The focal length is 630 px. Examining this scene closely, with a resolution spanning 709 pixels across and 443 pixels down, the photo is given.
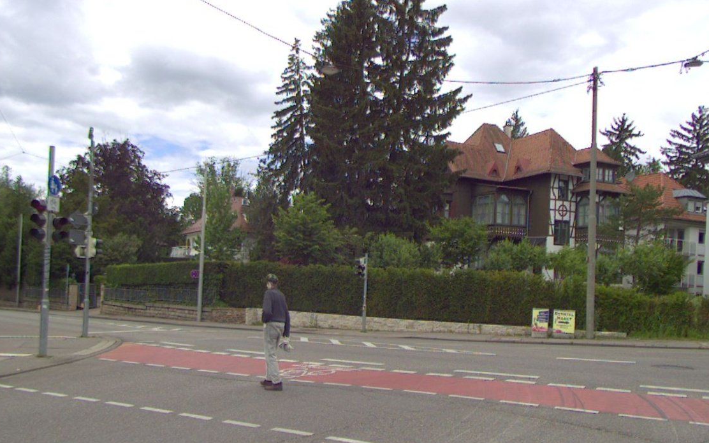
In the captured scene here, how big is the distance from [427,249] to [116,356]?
2589 cm

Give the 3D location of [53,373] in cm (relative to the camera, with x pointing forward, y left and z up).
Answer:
(987, 499, -241)

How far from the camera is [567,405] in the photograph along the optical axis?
787 cm

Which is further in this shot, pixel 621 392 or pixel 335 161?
pixel 335 161

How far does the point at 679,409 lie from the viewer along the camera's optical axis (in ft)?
25.8

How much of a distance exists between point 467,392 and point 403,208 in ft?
112

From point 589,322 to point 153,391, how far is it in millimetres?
20389

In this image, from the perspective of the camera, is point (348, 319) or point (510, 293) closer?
point (510, 293)

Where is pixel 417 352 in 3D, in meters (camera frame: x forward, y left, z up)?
(14.19, -1.43, -2.87)

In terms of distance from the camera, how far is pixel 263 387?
8.90 m

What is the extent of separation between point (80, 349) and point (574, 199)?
47101mm

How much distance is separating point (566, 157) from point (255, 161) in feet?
93.0

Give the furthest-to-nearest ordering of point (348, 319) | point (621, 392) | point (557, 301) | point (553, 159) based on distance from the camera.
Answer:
point (553, 159) → point (348, 319) → point (557, 301) → point (621, 392)

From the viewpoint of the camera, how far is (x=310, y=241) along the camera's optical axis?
34.1 metres

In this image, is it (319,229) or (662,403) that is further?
(319,229)

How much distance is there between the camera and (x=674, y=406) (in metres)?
7.91

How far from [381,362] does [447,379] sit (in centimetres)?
224

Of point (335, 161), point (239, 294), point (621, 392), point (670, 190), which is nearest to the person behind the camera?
point (621, 392)

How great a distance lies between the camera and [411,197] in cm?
4329

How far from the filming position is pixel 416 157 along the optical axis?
144 ft

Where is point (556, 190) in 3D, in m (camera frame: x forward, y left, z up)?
(53.32, -16.38, 2.26)

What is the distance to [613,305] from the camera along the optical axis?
25791mm

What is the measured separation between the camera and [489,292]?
27.5 meters
